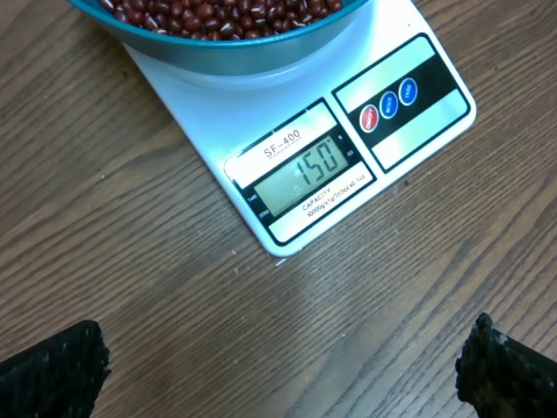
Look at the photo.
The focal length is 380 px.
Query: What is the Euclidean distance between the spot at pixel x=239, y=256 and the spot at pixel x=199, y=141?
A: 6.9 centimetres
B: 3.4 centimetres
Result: A
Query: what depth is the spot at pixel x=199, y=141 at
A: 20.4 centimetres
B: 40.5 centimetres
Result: A
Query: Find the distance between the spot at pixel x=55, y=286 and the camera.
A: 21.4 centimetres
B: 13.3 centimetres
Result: A
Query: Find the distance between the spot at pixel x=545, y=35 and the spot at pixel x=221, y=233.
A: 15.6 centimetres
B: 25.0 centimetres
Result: B
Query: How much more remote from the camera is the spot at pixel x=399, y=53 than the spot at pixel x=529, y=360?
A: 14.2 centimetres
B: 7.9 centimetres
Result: A
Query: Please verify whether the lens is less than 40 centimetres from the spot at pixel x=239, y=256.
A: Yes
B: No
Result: A
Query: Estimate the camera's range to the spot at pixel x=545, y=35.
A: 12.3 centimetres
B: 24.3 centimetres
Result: B
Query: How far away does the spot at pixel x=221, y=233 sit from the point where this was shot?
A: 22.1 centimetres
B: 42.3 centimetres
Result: A
